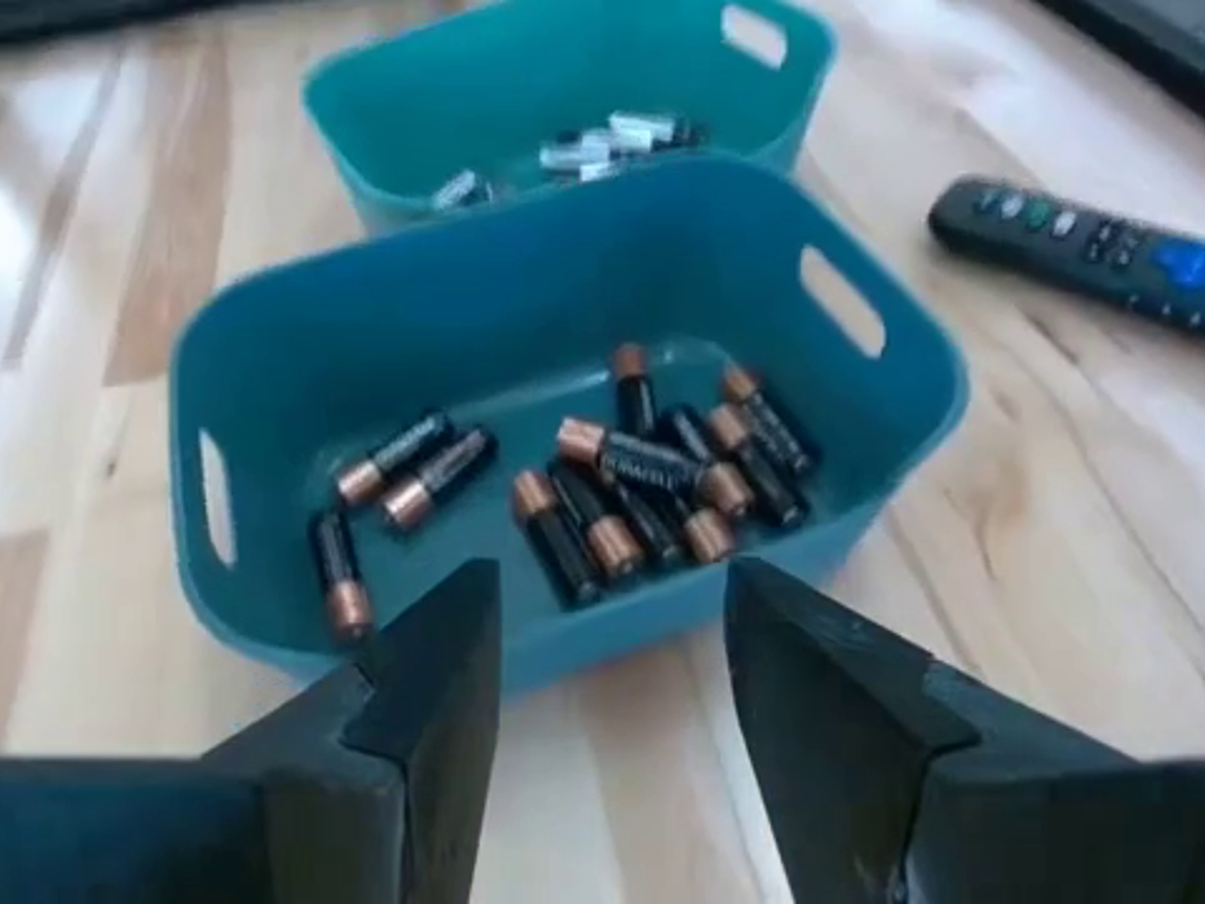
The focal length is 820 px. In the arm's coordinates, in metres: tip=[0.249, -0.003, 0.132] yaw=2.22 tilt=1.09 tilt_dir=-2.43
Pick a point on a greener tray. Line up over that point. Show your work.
Greener tray: at (468, 91)
Spot straight below the gripper: (631, 881)
Offset right in the image ≈ -0.054 m
Offset up in the image ≈ 0.352 m
Image right, in the arm's axes = (cos(yaw), sin(yaw)) = (cos(2.22), sin(2.22)) = (-0.605, 0.797)
Image up, in the arm's axes = (-sin(yaw), cos(yaw)) = (-0.797, -0.605)
Move = offset right × image right + offset up × image up = -0.054 × (-0.605, 0.797) + 0.352 × (-0.797, -0.605) = (-0.248, -0.256) m
New position = tip + move = (0.249, -0.003) + (-0.248, -0.256) = (0.001, -0.259) m
Length of the move = √((-0.248)² + (-0.256)²) = 0.356 m
Lined up before moving (within 0.02 m)? 0.356 ≥ 0.02, so no
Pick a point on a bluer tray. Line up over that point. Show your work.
Bluer tray: at (468, 277)
Spot straight below the gripper: (631, 881)
Offset right in the image ≈ -0.042 m
Offset up in the image ≈ 0.180 m
Image right, in the arm's axes = (cos(yaw), sin(yaw)) = (cos(2.22), sin(2.22)) = (-0.605, 0.797)
Image up, in the arm's axes = (-sin(yaw), cos(yaw)) = (-0.797, -0.605)
Move = offset right × image right + offset up × image up = -0.042 × (-0.605, 0.797) + 0.180 × (-0.797, -0.605) = (-0.118, -0.142) m
New position = tip + move = (0.249, -0.003) + (-0.118, -0.142) = (0.131, -0.145) m
Length of the move = √((-0.118)² + (-0.142)²) = 0.185 m
Lined up before moving (within 0.02 m)? 0.185 ≥ 0.02, so no
